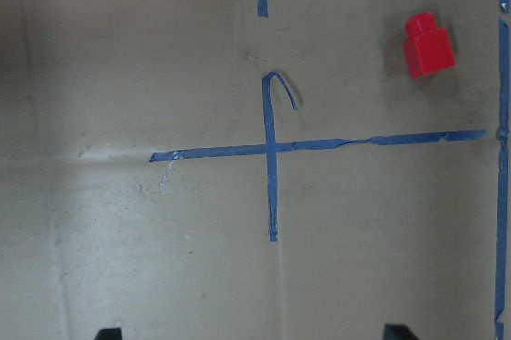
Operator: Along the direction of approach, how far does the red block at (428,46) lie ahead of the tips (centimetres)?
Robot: Approximately 26.0 centimetres
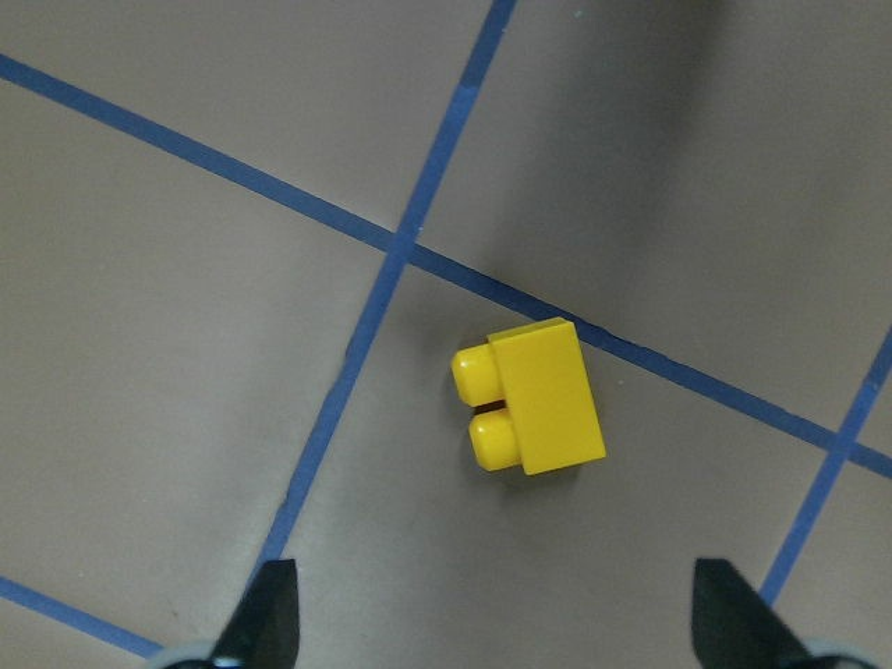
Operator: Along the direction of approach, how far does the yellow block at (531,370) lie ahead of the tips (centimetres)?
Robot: Approximately 12.8 centimetres
